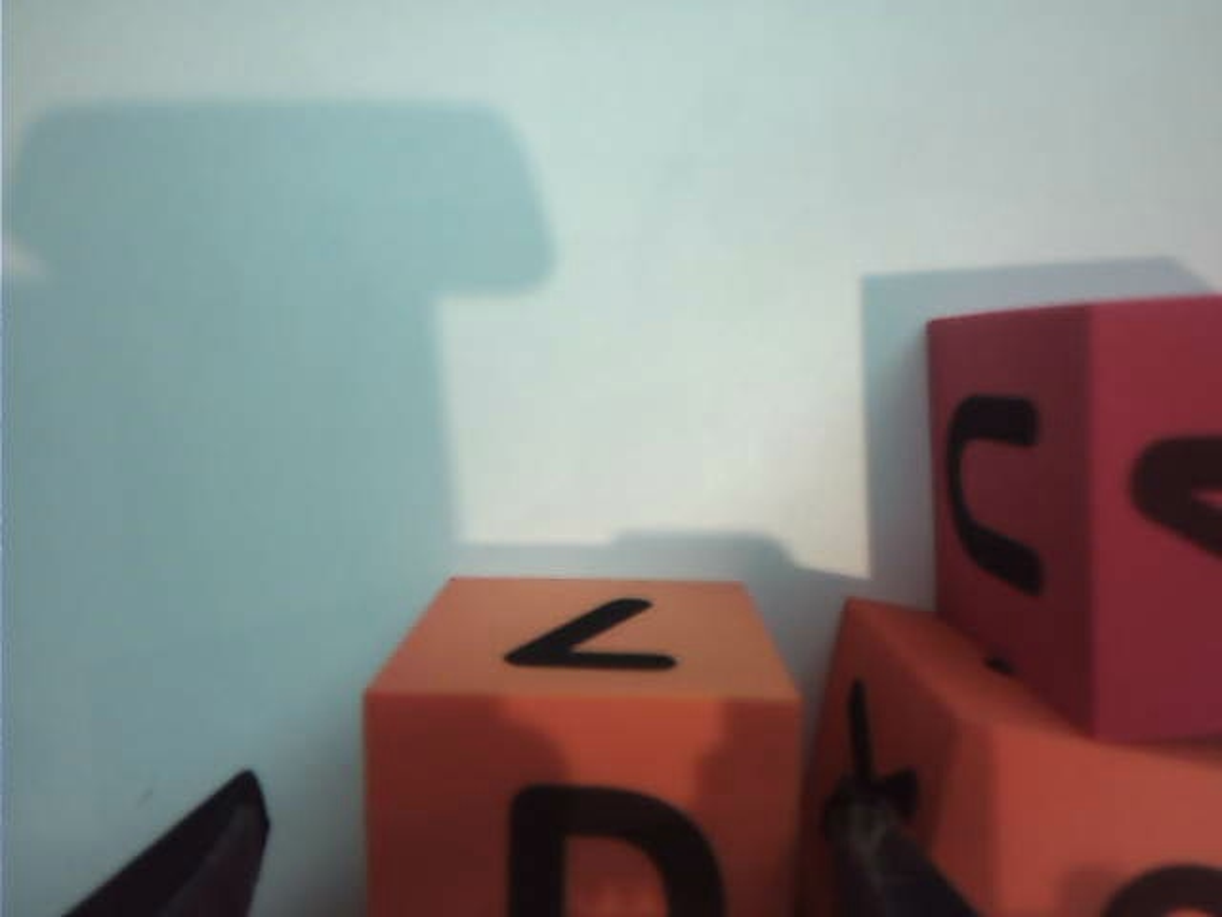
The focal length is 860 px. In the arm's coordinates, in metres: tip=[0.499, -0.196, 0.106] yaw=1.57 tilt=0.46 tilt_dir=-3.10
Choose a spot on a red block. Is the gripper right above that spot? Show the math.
Red block: pixel (1075, 419)
Where the gripper would land: (546, 792)
Offset right in the image: about 0.059 m
Offset up in the image: about 0.044 m
Image right, in the arm's axes = (cos(yaw), sin(yaw)) = (cos(1.57), sin(1.57)) = (0.001, 1.000)
Image up, in the arm's axes = (-sin(yaw), cos(yaw)) = (-1.000, 0.001)
Move = offset right * image right + offset up * image up = 0.059 * (0.001, 1.000) + 0.044 * (-1.000, 0.001) = (-0.044, 0.059) m
New position = tip + move = (0.499, -0.196) + (-0.044, 0.059) = (0.455, -0.137) m
Length of the move = sqrt((-0.044)^2 + 0.059^2) = 0.074 m
Lined up (within 0.02 m)? 0.074 >= 0.02, so no
